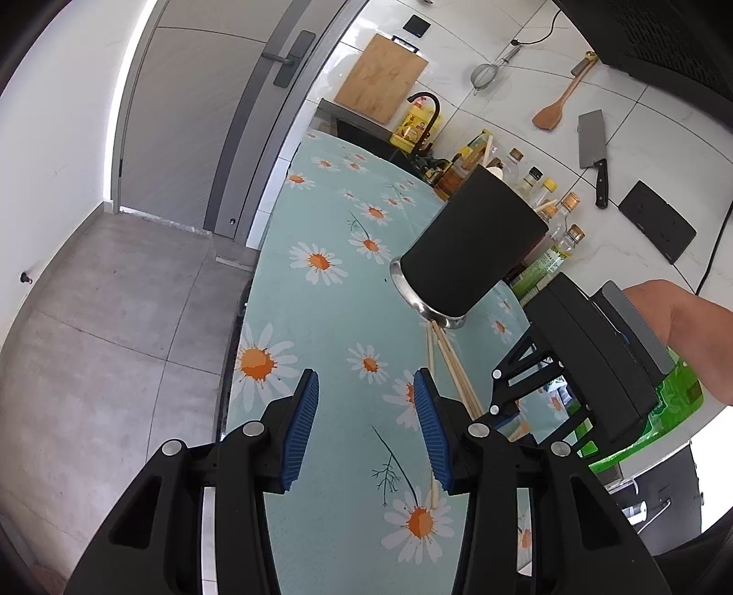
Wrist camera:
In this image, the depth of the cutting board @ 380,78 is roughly 0.880 m.
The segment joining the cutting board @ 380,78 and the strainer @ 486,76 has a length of 0.434 m.
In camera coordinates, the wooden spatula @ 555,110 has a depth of 0.528 m.
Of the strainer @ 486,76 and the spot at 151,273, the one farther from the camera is the spot at 151,273.
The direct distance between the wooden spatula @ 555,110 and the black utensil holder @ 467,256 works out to 0.718 m.
